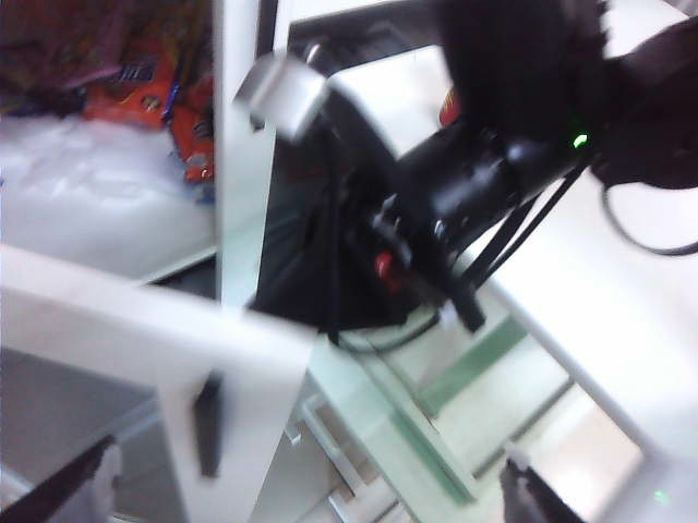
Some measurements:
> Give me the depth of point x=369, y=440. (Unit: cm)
68.0 cm
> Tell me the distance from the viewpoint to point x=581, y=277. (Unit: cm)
41.6 cm
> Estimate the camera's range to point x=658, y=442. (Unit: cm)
34.4 cm
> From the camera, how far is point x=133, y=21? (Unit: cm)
73.8 cm
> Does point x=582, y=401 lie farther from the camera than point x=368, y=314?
yes
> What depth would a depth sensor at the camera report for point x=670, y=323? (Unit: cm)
40.9 cm
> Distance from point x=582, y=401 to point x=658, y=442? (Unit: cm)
46.2 cm
